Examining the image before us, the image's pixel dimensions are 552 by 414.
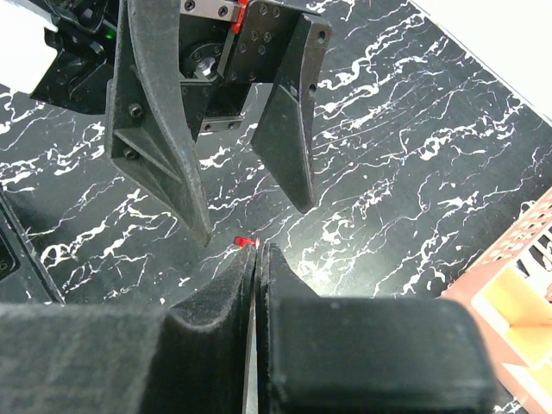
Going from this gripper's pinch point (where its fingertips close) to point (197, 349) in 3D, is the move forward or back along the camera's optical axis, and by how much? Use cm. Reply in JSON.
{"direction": "back", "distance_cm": 10.6}

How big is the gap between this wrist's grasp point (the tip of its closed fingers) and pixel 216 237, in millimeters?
304

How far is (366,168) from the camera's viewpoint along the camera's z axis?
18.93 inches

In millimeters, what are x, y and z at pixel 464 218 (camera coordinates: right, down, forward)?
(257, 12, 462)

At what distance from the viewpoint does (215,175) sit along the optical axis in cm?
47.1

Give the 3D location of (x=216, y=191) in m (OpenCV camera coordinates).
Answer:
(-0.081, -0.025, 0.464)

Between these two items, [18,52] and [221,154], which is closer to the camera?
[18,52]

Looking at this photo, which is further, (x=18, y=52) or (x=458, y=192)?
(x=458, y=192)

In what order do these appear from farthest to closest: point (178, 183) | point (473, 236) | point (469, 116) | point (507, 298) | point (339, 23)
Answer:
point (339, 23), point (469, 116), point (473, 236), point (507, 298), point (178, 183)

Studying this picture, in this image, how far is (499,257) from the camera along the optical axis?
1.308ft

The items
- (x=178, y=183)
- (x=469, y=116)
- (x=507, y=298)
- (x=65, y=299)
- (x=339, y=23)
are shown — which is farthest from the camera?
(x=339, y=23)

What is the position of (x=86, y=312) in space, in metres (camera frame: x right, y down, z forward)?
(-0.019, 0.010, 0.033)

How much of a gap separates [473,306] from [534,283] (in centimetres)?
12.8

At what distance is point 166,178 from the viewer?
189mm

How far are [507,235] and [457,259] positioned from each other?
74 millimetres

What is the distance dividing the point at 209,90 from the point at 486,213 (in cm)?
42.7

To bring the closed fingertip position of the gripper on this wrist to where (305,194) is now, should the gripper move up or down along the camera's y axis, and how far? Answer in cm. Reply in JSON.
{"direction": "up", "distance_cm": 2.7}

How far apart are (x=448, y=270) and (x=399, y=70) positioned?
0.317 m

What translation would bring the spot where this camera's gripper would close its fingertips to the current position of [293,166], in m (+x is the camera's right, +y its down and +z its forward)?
(0.020, -0.047, 0.083)

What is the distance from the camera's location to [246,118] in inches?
19.71

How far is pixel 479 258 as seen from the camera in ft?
1.449

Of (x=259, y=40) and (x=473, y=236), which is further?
(x=473, y=236)

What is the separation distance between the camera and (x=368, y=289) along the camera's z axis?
429 mm

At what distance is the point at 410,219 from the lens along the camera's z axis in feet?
1.506

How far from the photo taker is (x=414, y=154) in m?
0.490

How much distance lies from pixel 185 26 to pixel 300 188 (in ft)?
0.393

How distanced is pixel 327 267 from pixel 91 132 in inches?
15.15
